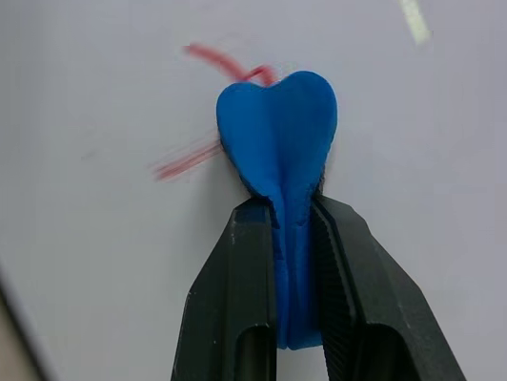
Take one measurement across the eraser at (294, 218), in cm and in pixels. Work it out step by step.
Real size ≈ 6.8 cm
Edges: (272, 84), (315, 345)
Apparent size = √((315 - 272)² + (345 - 84)²) = 265 px
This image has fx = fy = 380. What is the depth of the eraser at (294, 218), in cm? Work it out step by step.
Distance = focal length · real size / apparent size = 380 · 6.8 / 265 = 9.8 cm
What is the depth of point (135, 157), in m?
0.12
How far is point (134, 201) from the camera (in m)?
0.12
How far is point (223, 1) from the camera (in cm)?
12.4
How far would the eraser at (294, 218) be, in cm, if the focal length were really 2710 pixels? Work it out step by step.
Distance = focal length · real size / apparent size = 2710 · 6.8 / 265 = 69.5 cm
